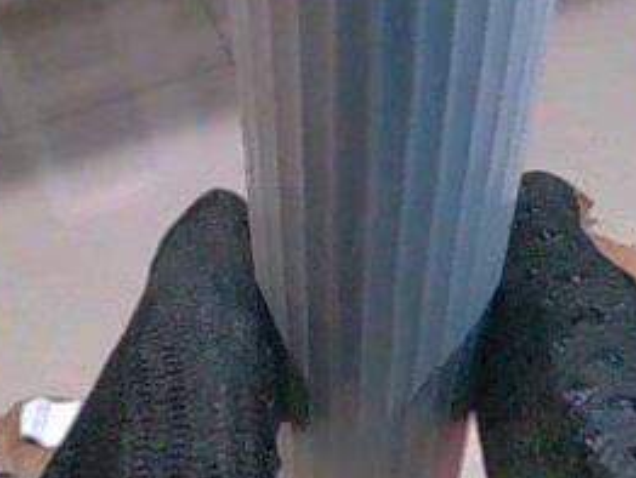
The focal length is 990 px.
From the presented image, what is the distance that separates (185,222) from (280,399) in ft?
0.058

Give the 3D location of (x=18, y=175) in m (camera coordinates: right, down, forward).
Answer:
(-0.374, -0.079, 1.223)

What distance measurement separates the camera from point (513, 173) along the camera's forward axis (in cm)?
7.1

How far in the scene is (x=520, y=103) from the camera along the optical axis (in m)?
0.066

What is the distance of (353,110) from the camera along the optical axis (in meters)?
0.061

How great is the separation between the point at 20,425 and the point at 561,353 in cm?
92.4

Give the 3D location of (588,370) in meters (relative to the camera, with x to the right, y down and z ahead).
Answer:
(0.018, 0.009, 0.069)

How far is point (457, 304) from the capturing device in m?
0.076

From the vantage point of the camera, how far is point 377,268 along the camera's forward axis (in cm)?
7.1

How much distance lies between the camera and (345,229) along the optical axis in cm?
6.8

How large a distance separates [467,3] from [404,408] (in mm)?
38

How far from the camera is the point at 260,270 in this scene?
0.260 feet

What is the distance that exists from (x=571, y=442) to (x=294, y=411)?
0.030 meters

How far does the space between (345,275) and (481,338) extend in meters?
0.018

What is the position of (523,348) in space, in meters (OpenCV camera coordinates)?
(0.016, 0.008, 0.077)

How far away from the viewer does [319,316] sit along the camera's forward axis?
76mm

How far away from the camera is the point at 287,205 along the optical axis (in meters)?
0.069
